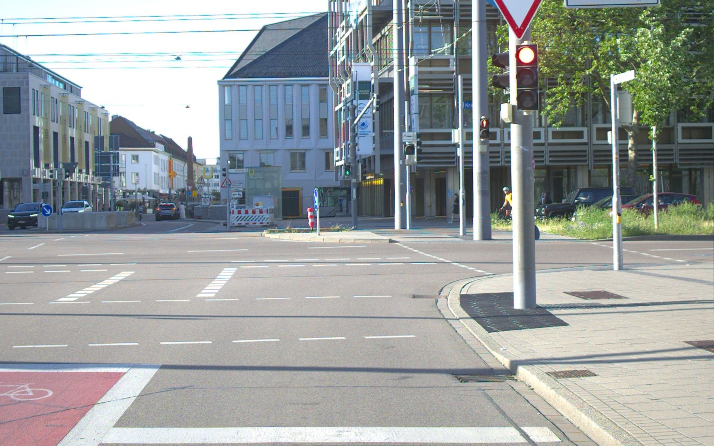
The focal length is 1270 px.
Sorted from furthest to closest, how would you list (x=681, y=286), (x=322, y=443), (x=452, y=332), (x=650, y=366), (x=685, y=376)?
(x=681, y=286)
(x=452, y=332)
(x=650, y=366)
(x=685, y=376)
(x=322, y=443)

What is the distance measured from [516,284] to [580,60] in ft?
177

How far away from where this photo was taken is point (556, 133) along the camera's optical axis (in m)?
70.8

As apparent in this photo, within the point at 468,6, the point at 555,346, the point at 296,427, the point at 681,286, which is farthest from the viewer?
the point at 468,6

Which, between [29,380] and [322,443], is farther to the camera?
[29,380]

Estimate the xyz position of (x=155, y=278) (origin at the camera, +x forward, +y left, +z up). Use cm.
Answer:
(2237, 349, -105)

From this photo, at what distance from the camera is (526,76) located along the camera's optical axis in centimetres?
6259

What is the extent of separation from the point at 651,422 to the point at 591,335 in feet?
16.5

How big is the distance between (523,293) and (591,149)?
5377 cm

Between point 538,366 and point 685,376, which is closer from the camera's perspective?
point 685,376

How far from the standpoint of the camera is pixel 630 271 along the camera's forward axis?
23265 millimetres

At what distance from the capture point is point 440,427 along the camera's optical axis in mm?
8358

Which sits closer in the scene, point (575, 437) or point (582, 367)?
point (575, 437)

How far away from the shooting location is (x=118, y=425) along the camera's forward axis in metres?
8.24

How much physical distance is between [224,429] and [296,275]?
15.0m

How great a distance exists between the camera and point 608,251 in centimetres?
3015

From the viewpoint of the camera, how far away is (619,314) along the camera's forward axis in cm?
1513

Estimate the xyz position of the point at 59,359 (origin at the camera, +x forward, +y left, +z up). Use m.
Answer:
(11.28, 2.61, -1.24)

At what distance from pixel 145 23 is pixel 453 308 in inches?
948

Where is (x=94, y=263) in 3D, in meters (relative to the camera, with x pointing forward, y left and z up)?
(27.22, 5.56, -0.95)

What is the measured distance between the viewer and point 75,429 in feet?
26.4

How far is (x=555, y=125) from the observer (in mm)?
72170

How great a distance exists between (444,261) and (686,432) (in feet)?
62.6
